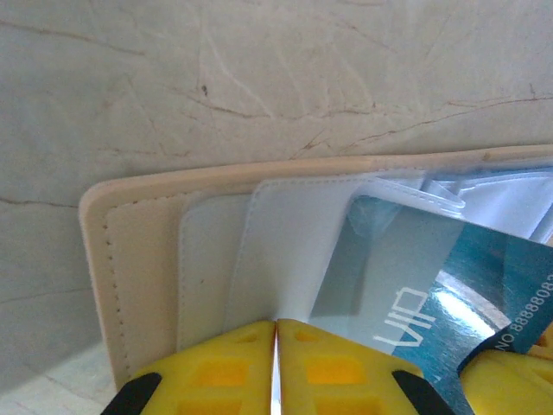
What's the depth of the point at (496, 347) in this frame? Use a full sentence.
The point at (496, 347) is at a depth of 8.7 cm.
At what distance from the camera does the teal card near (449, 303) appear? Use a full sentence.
The teal card near (449, 303) has a depth from the camera of 8.8 cm.
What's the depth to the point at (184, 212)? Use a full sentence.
The point at (184, 212) lies at roughly 6.2 cm from the camera.
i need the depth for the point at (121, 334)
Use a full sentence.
From where the picture was taken, the point at (121, 334) is about 6.7 cm away.
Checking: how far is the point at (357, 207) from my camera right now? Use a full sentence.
Along the camera's viewing axis, the point at (357, 207) is 8.4 cm out.
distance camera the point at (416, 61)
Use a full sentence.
The distance from the camera to the point at (416, 61) comes out to 7.1 cm.
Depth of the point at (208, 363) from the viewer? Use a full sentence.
From the look of it, the point at (208, 363) is 6.9 cm from the camera.
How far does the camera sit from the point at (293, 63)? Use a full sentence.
Measured from the camera, the point at (293, 63) is 5.9 cm away.
